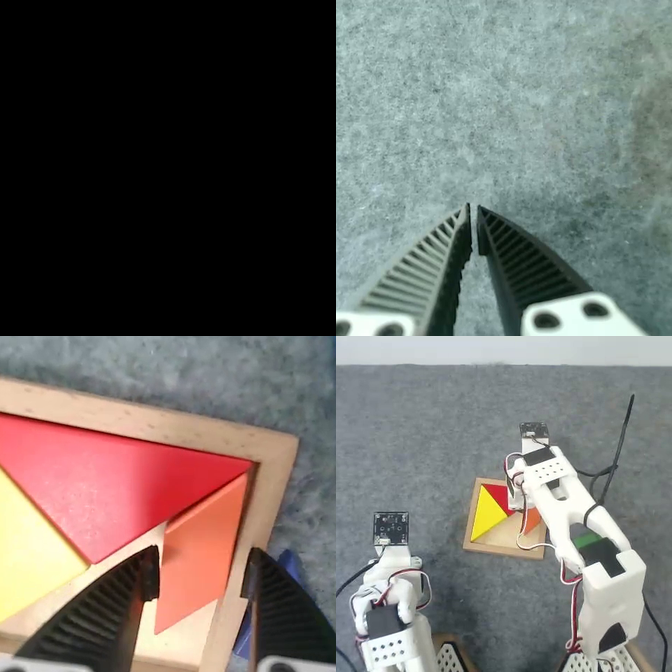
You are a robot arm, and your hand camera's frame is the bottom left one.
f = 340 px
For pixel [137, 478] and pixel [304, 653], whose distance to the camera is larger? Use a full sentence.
As for pixel [137, 478] and pixel [304, 653], the farther away is pixel [137, 478].

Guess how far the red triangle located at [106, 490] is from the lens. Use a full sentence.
The z-distance from the camera to the red triangle located at [106, 490] is 4.7 inches.

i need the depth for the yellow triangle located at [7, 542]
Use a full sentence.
The range from the camera to the yellow triangle located at [7, 542] is 5.1 inches.

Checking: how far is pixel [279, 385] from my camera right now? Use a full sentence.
From the lens, pixel [279, 385] is about 4.4 inches away.

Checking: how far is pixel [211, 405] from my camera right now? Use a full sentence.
Along the camera's viewing axis, pixel [211, 405] is 4.6 inches out.

